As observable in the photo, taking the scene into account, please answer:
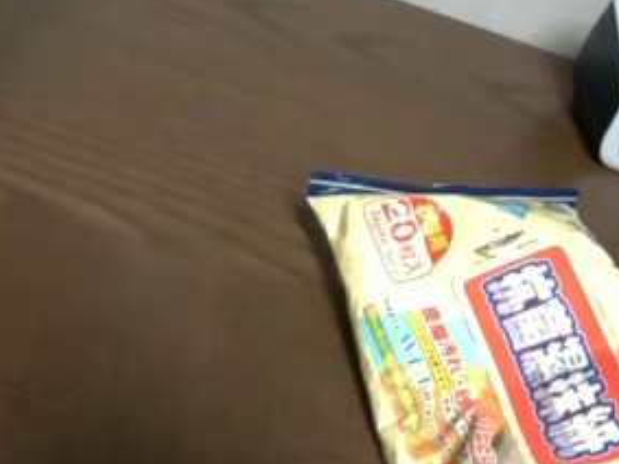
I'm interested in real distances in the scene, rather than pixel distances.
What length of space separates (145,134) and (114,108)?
0.080ft

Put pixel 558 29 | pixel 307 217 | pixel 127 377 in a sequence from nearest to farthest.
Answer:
pixel 127 377
pixel 307 217
pixel 558 29

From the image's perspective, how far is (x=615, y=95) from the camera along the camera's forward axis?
47.6 cm

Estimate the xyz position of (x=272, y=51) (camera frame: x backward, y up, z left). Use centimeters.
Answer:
(-46.5, 12.0, 2.5)

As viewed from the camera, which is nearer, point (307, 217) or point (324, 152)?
point (307, 217)

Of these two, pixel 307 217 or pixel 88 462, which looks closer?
pixel 88 462

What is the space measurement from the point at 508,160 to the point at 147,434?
304mm

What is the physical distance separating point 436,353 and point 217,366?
85mm

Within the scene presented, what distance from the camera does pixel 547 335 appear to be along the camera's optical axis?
0.890 ft

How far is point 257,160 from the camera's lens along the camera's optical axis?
0.38m

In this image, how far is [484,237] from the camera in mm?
294

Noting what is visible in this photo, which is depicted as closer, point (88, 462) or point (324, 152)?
point (88, 462)

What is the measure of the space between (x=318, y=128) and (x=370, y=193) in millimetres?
111

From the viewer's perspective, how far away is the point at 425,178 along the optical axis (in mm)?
416

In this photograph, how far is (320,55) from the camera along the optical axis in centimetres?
48.3

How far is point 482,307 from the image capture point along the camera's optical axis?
0.28 meters

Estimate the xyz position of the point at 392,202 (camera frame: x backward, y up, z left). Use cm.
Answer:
(-31.2, 1.3, -3.6)

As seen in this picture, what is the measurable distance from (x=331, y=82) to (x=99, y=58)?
0.484 ft

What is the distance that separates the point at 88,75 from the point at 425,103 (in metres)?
0.22

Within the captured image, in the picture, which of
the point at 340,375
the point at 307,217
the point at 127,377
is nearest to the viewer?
the point at 127,377

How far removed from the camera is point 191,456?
0.25 metres

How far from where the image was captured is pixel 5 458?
0.752 feet

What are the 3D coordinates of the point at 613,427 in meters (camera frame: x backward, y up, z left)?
(-0.254, -0.069, -0.107)
